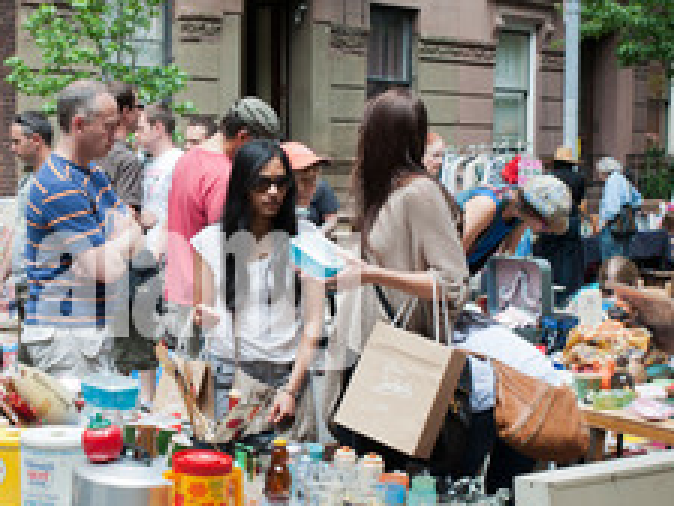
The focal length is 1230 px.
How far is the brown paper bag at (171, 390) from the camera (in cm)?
415.8
